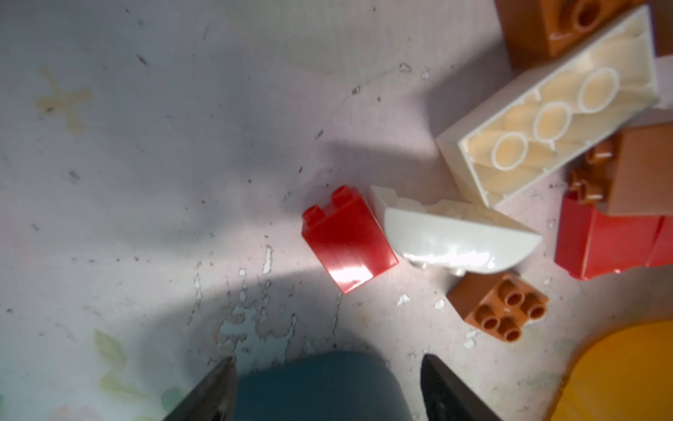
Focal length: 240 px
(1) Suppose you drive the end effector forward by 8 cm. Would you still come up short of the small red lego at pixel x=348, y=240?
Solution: no
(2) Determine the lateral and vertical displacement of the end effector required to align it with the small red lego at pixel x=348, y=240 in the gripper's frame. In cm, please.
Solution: right: 1.1 cm; up: 3.4 cm
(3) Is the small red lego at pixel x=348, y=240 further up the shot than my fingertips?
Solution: yes
